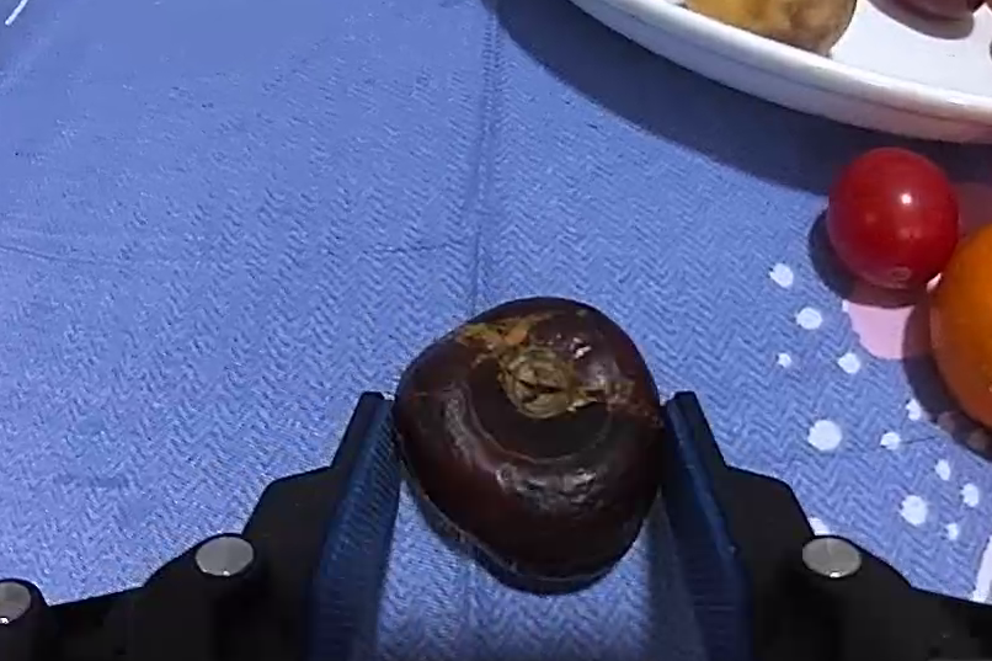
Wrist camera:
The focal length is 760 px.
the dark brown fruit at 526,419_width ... 3.9 centimetres.
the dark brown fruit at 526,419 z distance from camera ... 10.9 centimetres.
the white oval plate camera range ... 14.3 centimetres.
